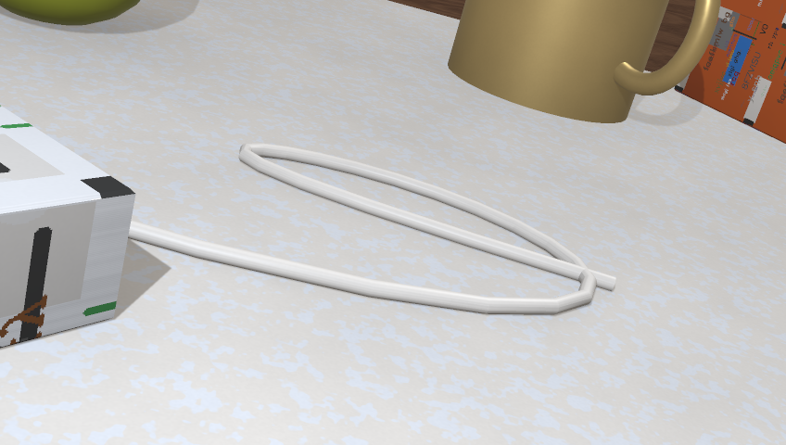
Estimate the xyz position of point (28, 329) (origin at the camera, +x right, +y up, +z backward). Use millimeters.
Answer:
(-65, -19, -180)

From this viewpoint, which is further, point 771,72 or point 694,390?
point 771,72

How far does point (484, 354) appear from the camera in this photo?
22.4 centimetres

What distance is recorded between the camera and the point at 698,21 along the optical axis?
418 mm

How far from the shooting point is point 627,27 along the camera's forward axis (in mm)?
444

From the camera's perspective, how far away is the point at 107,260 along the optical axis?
18.8 cm

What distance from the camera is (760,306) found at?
0.974 ft

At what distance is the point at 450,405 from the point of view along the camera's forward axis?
200mm

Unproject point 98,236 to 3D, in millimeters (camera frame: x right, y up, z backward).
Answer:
(-53, -3, -184)

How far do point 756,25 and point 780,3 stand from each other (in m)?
0.017

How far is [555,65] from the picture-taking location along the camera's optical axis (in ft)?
1.461

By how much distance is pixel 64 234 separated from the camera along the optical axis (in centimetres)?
17.7

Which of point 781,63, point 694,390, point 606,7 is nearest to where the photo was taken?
point 694,390

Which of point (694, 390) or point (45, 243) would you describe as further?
point (694, 390)

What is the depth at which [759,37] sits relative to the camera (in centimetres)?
54.3

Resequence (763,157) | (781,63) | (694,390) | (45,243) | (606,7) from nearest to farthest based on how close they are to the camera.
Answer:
(45,243), (694,390), (606,7), (763,157), (781,63)

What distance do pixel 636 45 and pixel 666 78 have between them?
29 mm

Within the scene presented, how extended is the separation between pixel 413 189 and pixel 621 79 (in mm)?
179

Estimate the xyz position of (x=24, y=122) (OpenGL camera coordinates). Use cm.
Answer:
(-7.4, 2.0, -20.2)

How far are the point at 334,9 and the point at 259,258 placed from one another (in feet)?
1.117

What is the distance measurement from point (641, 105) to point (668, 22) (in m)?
3.077

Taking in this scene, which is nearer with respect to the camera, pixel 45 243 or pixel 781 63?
pixel 45 243

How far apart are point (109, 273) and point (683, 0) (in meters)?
3.469
